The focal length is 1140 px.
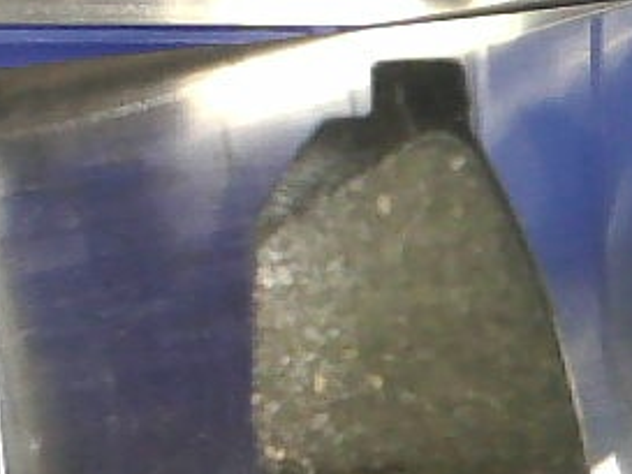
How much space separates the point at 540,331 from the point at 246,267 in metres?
0.408

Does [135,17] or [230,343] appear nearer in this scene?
[230,343]

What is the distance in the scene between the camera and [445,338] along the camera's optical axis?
11.2cm

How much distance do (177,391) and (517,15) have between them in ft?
1.050

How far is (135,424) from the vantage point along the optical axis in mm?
462

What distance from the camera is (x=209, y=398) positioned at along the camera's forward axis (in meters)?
0.470

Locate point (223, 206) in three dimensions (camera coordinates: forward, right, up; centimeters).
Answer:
(54.2, -4.3, 1.4)

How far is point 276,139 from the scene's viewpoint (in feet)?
1.880

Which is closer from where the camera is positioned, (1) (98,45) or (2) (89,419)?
(2) (89,419)

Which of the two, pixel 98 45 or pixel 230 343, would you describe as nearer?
pixel 230 343

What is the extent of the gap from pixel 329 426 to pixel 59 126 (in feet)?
1.591

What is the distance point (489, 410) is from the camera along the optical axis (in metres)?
0.110

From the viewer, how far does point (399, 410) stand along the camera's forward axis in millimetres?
111

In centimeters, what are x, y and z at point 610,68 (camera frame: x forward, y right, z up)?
(62.9, 16.3, 9.4)

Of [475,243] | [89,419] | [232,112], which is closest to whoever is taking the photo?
[475,243]

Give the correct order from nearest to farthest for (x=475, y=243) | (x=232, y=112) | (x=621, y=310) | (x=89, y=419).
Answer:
(x=475, y=243) < (x=89, y=419) < (x=621, y=310) < (x=232, y=112)

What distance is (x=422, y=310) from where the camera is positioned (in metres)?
0.113

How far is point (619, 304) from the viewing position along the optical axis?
1.643 feet

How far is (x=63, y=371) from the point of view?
1.575ft

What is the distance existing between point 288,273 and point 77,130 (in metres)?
0.473

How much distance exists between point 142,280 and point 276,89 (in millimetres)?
141

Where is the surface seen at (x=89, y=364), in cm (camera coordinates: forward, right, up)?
(48.2, -9.3, -5.3)

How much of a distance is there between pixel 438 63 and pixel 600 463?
0.343m
